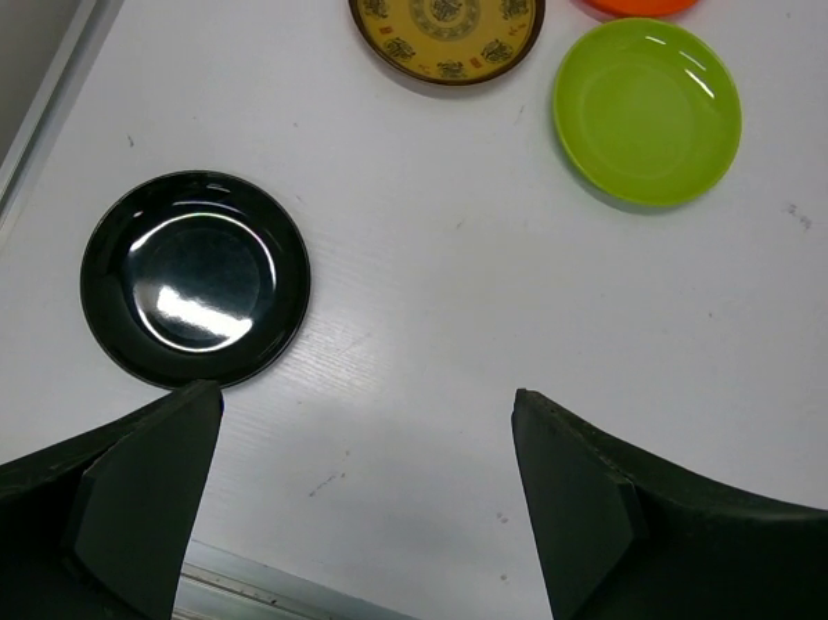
**Question:** Would moving the gripper 36 centimeters in its pointing direction leave it still before the glossy black plate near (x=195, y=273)? Write 1 for yes and 0 for no.
**Answer:** 0

**Question:** How should I move, left or right, to get my gripper in line with the glossy black plate? Tell me briefly.
**Answer:** Left, no doubt.

